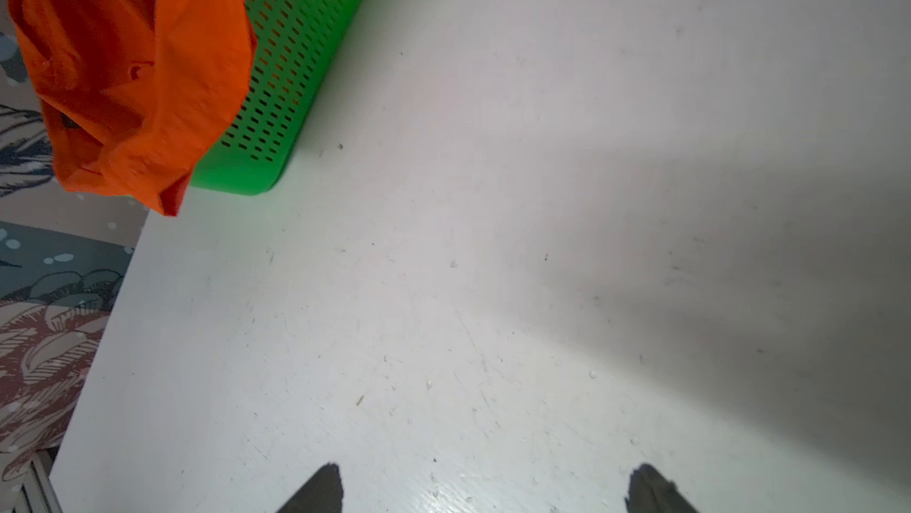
On which side, left or right, of the fingers is the orange cloth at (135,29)?
left
Would the jaws have to travel up or down in the wrist-cam image to be aimed directly at the orange cloth?
up
20 centimeters forward along the gripper axis — would that still leave it short of the orange cloth?
Yes
